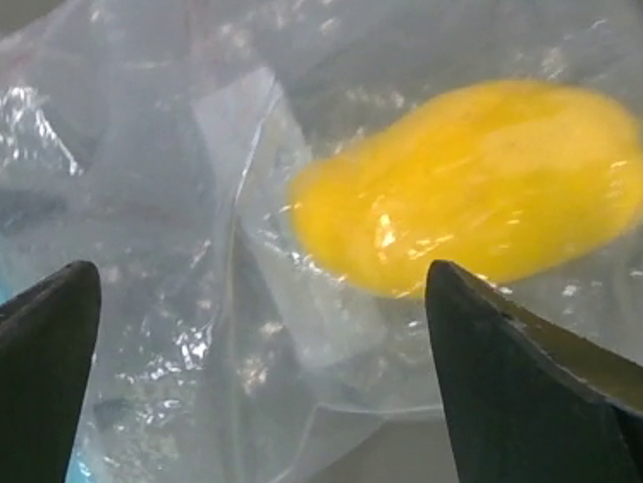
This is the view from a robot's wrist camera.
Query: How far back from the lens is the yellow fake fruit at [477, 186]?
a. 22.3 centimeters b. 11.0 centimeters c. 15.7 centimeters
Result: a.
Query: How far back from the lens is the spot at pixel [95, 160]?
a. 31.4 centimeters b. 8.7 centimeters c. 59.6 centimeters d. 16.6 centimeters
Result: a.
Query: How far back from the lens is the spot at pixel [556, 351]?
a. 33.4 centimeters b. 9.8 centimeters c. 5.3 centimeters d. 18.1 centimeters
Result: b.
Query: How far back from the lens is the spot at pixel [107, 109]?
a. 5.7 centimeters b. 10.1 centimeters c. 31.8 centimeters d. 17.9 centimeters
Result: c.
Query: How far back from the lens is the spot at pixel [257, 50]?
a. 47.3 centimeters b. 29.3 centimeters
Result: b.
